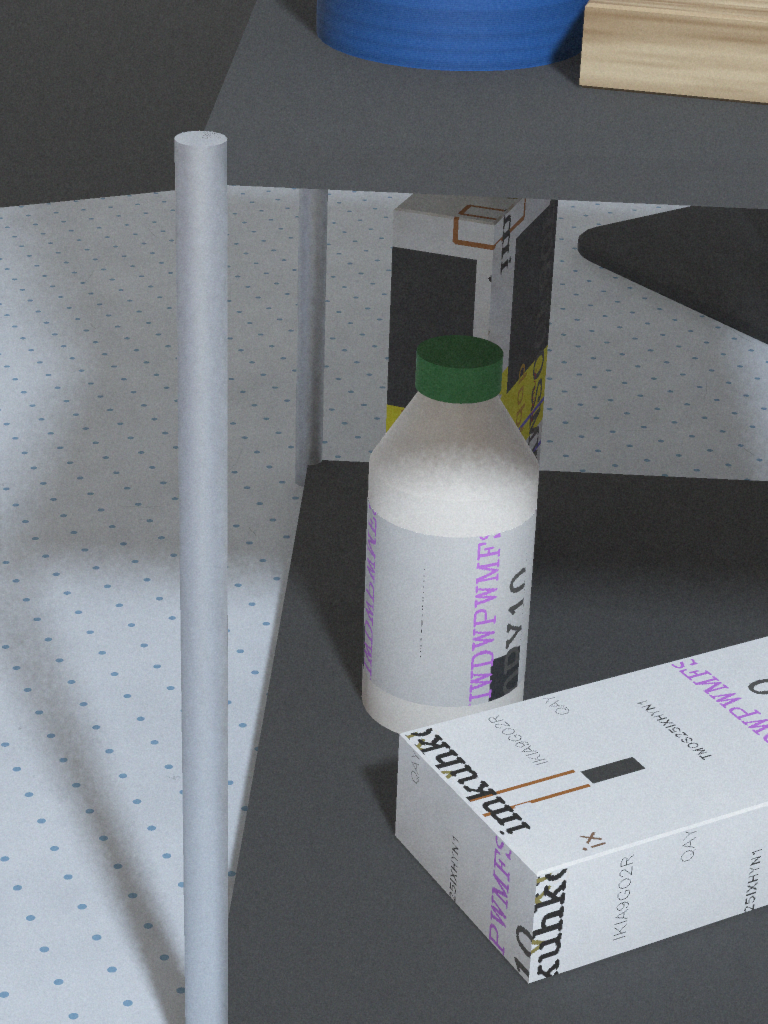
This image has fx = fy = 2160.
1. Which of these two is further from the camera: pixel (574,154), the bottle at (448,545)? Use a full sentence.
Between pixel (574,154) and the bottle at (448,545), the greater distance from the camera belongs to the bottle at (448,545).
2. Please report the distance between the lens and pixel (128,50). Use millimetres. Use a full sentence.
The depth of pixel (128,50) is 4262 millimetres.
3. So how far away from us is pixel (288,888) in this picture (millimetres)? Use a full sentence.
The image puts pixel (288,888) at a depth of 702 millimetres.
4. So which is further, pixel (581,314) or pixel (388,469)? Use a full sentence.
Between pixel (581,314) and pixel (388,469), the object deeper in the scene is pixel (581,314).
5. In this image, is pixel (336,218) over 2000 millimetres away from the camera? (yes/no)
no
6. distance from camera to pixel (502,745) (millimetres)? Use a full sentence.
The camera is separated from pixel (502,745) by 705 millimetres.
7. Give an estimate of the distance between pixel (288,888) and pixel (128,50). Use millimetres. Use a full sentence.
The direct distance between pixel (288,888) and pixel (128,50) works out to 3737 millimetres.
